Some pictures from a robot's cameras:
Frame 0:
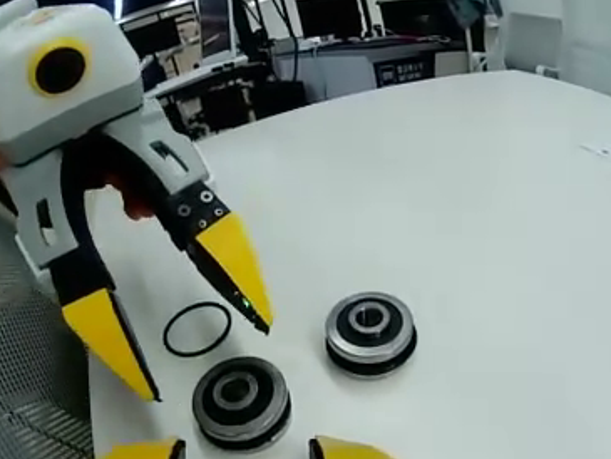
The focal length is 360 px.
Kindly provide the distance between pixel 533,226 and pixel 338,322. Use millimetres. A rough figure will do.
Roughly 182 millimeters in a straight line.
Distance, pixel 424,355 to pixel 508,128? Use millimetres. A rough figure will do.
Around 412 millimeters, point to point.
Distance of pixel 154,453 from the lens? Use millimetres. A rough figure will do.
I'd say 81 millimeters.
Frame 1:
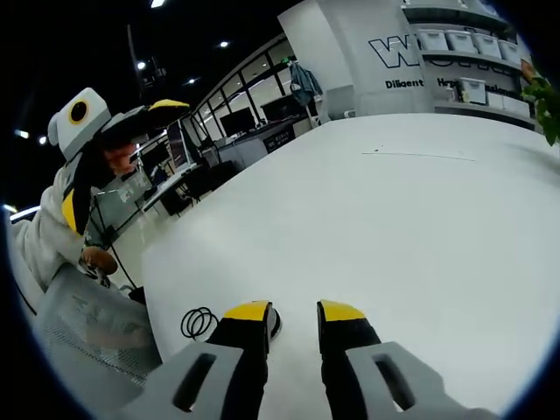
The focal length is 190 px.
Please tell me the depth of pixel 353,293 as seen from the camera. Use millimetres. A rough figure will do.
I'd say 159 millimeters.
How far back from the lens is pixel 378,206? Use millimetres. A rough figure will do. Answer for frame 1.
I'd estimate 248 millimeters.
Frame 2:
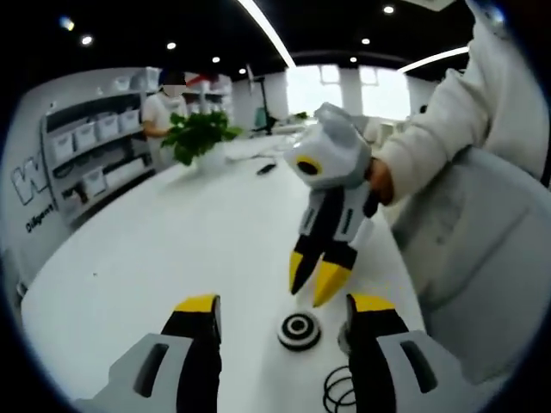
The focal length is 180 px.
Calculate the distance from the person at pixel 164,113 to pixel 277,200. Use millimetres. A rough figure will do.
About 1404 millimeters apart.
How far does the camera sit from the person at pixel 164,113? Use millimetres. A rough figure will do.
Estimated at 1125 millimeters.
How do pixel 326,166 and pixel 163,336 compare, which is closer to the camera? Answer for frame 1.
It's pixel 163,336.
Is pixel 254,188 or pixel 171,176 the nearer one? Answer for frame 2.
Pixel 254,188 is closer to the camera.
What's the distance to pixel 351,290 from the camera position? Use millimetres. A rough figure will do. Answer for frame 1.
The camera is 162 millimeters from pixel 351,290.
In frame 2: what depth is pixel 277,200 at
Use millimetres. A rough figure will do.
I'd say 438 millimeters.
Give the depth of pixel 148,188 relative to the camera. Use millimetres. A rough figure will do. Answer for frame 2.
748 millimeters.
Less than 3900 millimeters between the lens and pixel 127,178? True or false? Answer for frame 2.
true
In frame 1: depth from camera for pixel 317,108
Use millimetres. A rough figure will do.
That's 2251 millimeters.
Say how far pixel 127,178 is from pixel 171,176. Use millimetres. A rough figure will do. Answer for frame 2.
They're about 1609 millimeters apart.
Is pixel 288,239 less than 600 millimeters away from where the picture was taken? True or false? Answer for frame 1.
true
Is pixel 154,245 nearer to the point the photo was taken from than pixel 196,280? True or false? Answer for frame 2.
false
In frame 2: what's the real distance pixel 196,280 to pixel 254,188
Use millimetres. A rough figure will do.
Approximately 342 millimeters.
